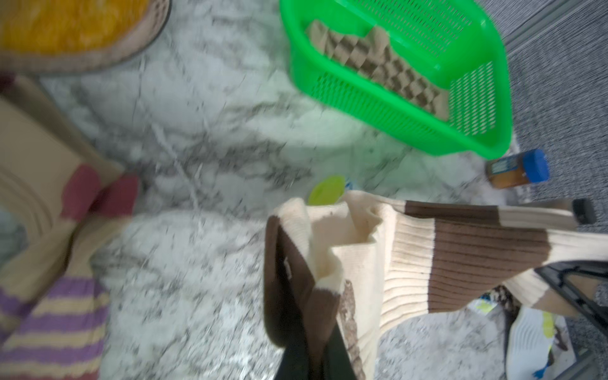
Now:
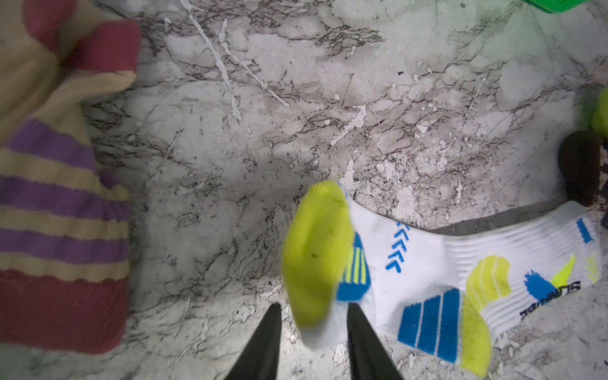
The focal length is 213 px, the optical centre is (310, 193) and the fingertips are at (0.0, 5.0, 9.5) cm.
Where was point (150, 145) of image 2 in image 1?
[131, 258]
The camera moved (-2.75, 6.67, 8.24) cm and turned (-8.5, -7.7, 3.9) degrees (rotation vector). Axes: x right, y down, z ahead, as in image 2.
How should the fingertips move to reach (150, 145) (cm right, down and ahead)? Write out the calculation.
Same point in image 1: (131, 258)
Lens distortion: small, but non-square pixels can throw off triangulation
Depth by eye ≈ 14.6 cm
Right of the camera ≈ -11.0 cm
Down from the camera ≈ -3.1 cm
Offset = (right, down, depth) − fingertips = (-11.0, -3.1, 14.6) − (0.0, 5.0, 9.5) = (-11.0, -8.1, 5.1) cm
Would closing now pinch that exact spot? no
